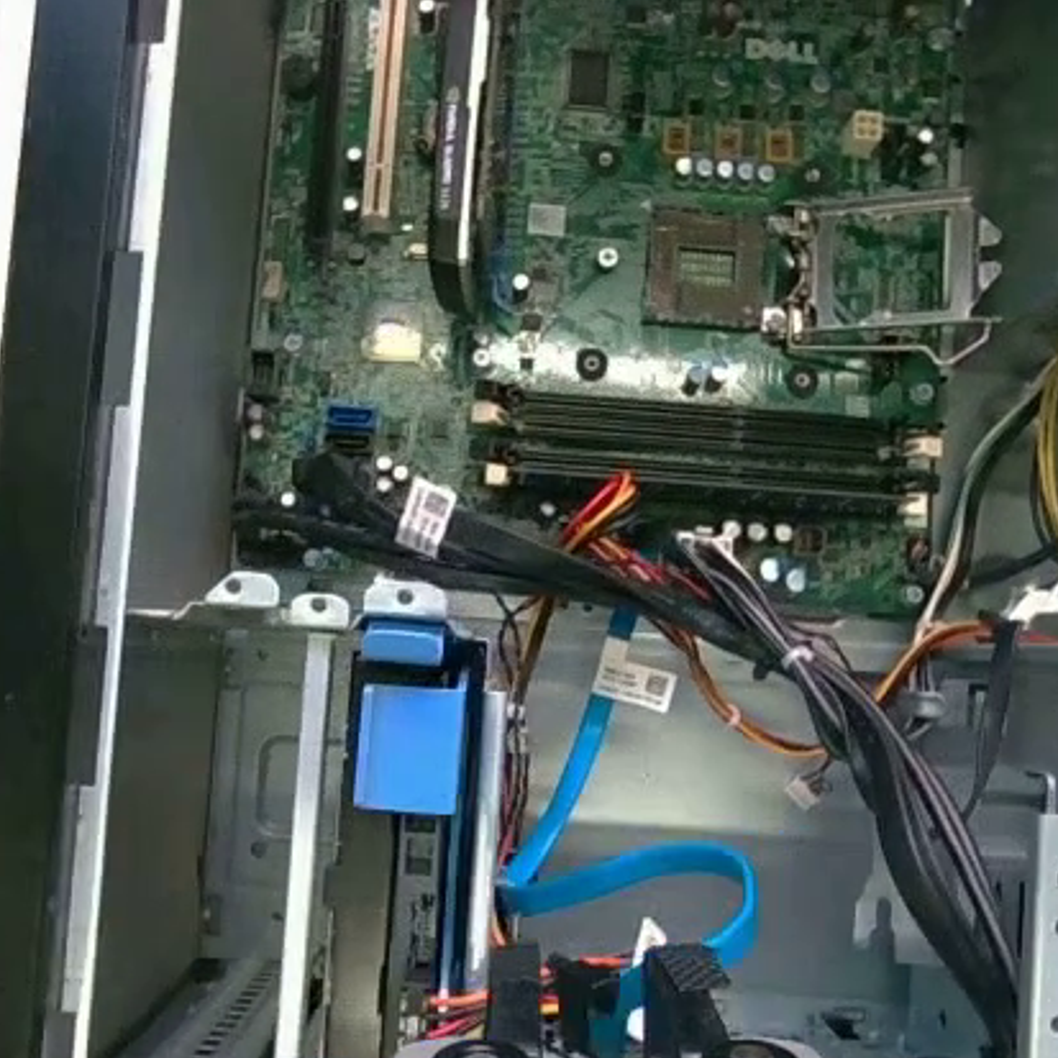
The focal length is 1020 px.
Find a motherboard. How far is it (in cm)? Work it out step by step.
Pixel: (598, 224)
Edges: (262, 233), (973, 303)
Apparent size = sqrt((973 - 262)^2 + (303 - 233)^2) = 714 px
Actual size ≈ 24.6 cm
Distance = focal length * actual size / apparent size = 1020 * 24.6 / 714 = 35.1 cm
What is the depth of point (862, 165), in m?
0.365
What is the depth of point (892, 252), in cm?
36.3
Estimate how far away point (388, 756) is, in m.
0.212
